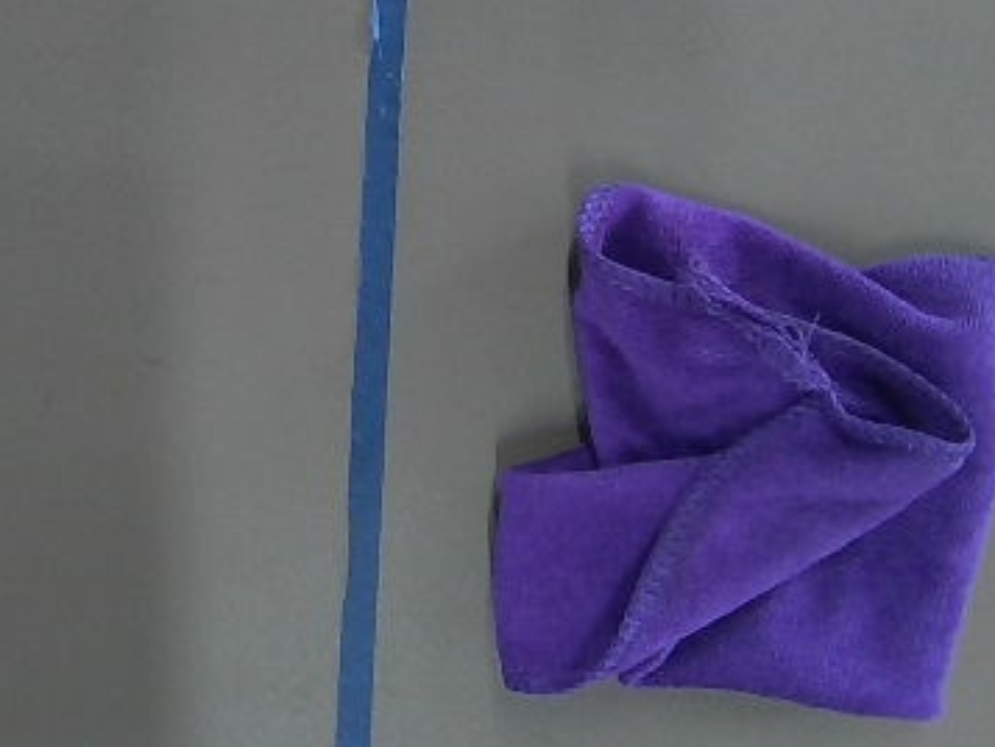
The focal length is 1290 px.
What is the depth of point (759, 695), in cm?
34.9
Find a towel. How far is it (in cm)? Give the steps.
Location: (762, 525)
Opposite edges: (708, 687), (799, 242)
Apparent size = √((799 - 708)² + (687 - 242)²) = 454 px
Real size ≈ 12.3 cm
Distance from the camera = focal length · real size / apparent size = 1290 · 12.3 / 454 = 34.9 cm
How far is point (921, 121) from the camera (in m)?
0.364
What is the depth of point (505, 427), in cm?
37.1
